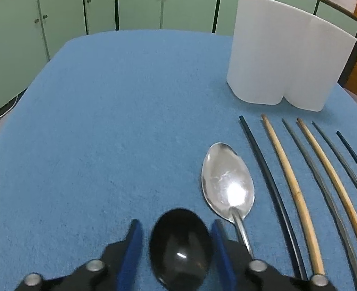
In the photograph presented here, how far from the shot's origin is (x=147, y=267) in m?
0.11

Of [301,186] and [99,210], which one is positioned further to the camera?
[301,186]

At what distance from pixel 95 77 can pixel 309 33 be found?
25.5 cm

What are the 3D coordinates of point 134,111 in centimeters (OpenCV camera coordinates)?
(-4.2, -3.4, 20.5)

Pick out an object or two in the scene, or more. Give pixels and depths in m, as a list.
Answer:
- black spoon (181, 252): 0.098 m
- white two-compartment holder (286, 57): 0.192 m
- silver spoon (227, 186): 0.135 m
- blue table cloth (105, 120): 0.193 m

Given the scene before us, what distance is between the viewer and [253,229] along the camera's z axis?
127 mm

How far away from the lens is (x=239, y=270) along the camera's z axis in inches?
2.77

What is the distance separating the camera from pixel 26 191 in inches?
5.23

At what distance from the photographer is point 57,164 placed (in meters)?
0.15

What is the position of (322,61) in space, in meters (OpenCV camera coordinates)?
(0.166, -0.105, 0.195)

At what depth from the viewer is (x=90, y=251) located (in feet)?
0.36

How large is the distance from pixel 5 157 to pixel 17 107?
0.286 ft

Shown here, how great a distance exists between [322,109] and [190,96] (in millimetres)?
197

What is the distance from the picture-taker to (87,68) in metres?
0.27

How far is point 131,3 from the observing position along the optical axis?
1609mm

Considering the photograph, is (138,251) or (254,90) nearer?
(138,251)

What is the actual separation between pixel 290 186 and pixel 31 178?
209 mm

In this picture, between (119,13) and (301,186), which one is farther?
(119,13)
